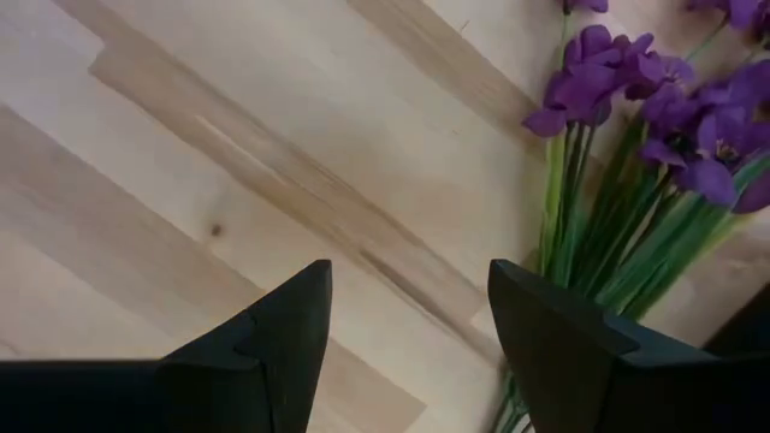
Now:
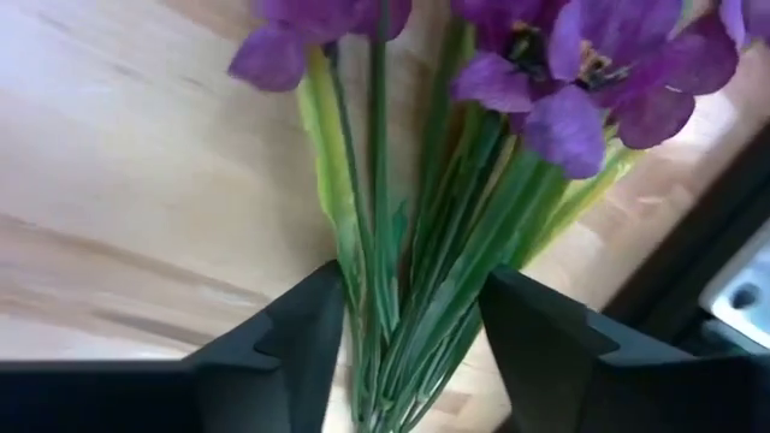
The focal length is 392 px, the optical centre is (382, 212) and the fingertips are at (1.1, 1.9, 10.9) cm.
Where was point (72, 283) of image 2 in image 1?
[359, 230]
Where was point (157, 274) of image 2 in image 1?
[401, 235]
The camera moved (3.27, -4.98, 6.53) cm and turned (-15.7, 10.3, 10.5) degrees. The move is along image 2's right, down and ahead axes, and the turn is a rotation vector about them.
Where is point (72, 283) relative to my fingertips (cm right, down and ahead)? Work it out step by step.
Same point in image 1: (359, 230)
Lens distortion: small
Corrected for the turn = (359, 230) rotated by (15.7, -10.3, -10.5) degrees = (279, 131)
Parallax in x = 279 - 72 = 207 px
Pixels from centre = 279 - 382 = -103 px
Depth = (focal length * move right - pixels from centre * move ahead) / parallax = (392 * 3.27 - (-103) * 6.53) / 207 = (1281.84 - (-672.59)) / 207 = 1954.43 / 207 = 9.4 cm
Right of the camera ≈ -7.6 cm
Down from the camera ≈ 1.7 cm
From the fingertips = (right, down, depth) - fingertips = (-7.6, 1.7, 9.4) - (1.1, 1.9, 10.9) = (-8.7, -0.2, -1.5) cm
Is that point where the fingertips would close? no
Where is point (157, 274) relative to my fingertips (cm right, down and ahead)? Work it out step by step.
Same point in image 1: (401, 235)
Lens distortion: small
Corrected for the turn = (401, 235) rotated by (15.7, -10.3, -10.5) degrees = (324, 129)
Parallax in x = 324 - 157 = 167 px
Pixels from centre = 324 - 382 = -58 px
Depth = (focal length * move right - pixels from centre * move ahead) / parallax = (392 * 3.27 - (-58) * 6.53) / 167 = (1281.84 - (-378.74)) / 167 = 1660.58 / 167 = 9.9 cm
Right of the camera = (x - centre x) * depth / focal length = (157 - 382) * 9.9 / 392 = -5.7 cm
Down from the camera = (y - centre y) * depth / focal length = (274 - 212) * 9.9 / 392 = 1.6 cm
From the fingertips = (right, down, depth) - fingertips = (-5.7, 1.6, 9.9) - (1.1, 1.9, 10.9) = (-6.8, -0.3, -1.0) cm
Is that point where the fingertips would close? no
